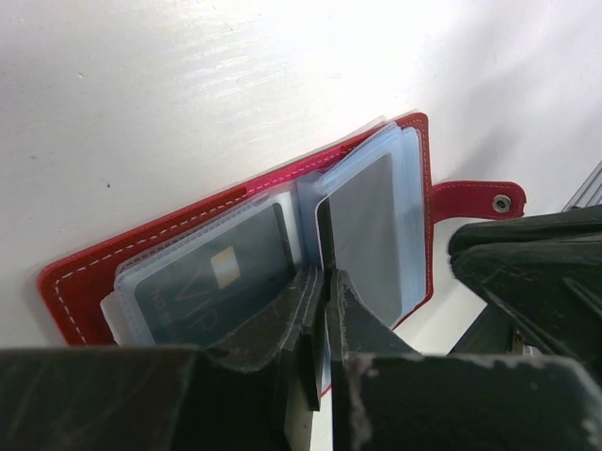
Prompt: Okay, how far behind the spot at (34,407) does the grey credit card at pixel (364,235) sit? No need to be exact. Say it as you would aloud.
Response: one hundred thirty-two millimetres

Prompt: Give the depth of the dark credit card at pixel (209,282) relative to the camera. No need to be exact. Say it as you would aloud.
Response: one hundred eighteen millimetres

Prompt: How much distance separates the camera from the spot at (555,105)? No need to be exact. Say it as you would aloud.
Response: three hundred thirteen millimetres

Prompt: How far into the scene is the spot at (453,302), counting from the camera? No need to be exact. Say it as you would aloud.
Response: two hundred sixty millimetres

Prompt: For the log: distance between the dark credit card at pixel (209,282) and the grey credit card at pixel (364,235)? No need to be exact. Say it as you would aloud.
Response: seventy-one millimetres

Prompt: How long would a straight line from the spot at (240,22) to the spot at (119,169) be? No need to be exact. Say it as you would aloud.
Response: fifty-one millimetres

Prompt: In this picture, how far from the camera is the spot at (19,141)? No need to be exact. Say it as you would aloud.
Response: eighty-eight millimetres

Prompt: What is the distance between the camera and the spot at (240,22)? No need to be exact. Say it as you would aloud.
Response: one hundred fourteen millimetres

